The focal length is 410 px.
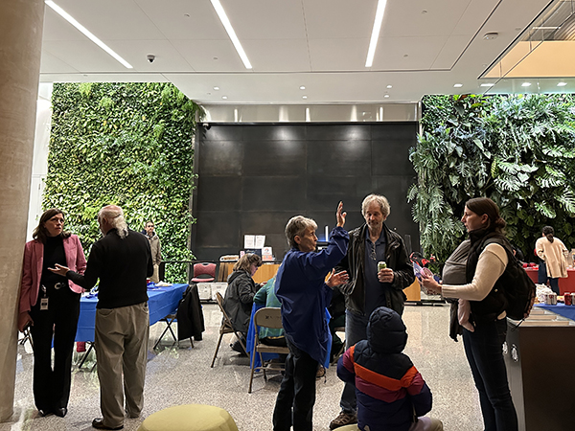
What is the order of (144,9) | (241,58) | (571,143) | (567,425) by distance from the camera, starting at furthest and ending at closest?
(571,143), (241,58), (144,9), (567,425)

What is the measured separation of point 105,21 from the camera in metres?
6.55

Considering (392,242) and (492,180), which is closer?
(392,242)

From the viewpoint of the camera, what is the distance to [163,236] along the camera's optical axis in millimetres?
11016

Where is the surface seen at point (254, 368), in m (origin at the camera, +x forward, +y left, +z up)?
(3.92, 0.31, -1.45)

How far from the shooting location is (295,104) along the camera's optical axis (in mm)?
11398

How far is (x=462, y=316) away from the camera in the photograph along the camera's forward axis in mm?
2430

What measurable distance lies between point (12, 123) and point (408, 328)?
18.5 feet

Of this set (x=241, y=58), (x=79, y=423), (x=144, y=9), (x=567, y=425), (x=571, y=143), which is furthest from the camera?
(x=571, y=143)

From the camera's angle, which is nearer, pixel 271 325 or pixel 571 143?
pixel 271 325

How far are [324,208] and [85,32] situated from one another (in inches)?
267

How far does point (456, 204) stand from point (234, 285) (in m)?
7.89

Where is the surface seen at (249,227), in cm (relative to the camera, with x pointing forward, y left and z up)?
(1127, 104, -33)

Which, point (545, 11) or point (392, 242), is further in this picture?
point (545, 11)

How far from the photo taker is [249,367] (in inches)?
179

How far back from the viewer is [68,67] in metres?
8.63

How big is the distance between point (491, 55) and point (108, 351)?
808cm

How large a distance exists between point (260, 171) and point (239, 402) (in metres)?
8.30

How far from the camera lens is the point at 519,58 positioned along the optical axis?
795cm

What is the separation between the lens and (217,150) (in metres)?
11.5

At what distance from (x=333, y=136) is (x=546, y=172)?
527 cm

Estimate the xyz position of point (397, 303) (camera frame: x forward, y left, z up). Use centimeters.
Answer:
(289, -77, -61)

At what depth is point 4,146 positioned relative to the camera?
312cm
